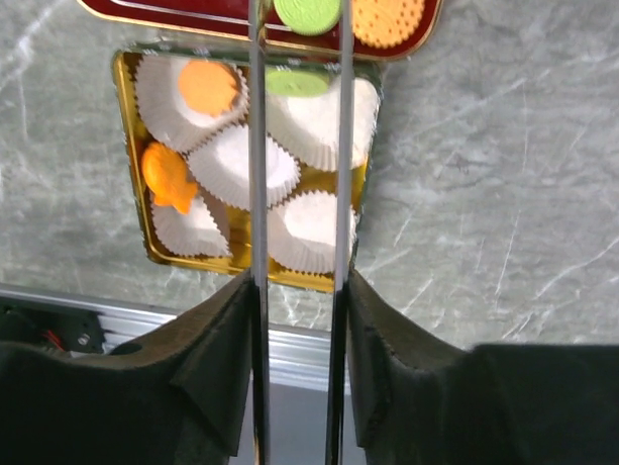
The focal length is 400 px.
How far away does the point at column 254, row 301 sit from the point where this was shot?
It's roughly 0.132m from the lens.

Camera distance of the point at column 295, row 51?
It's about 0.255m away.

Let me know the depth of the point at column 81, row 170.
0.359m or so.

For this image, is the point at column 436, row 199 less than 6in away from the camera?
no

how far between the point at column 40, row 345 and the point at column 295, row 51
I'd say 0.468m.

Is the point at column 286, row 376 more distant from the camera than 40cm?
yes

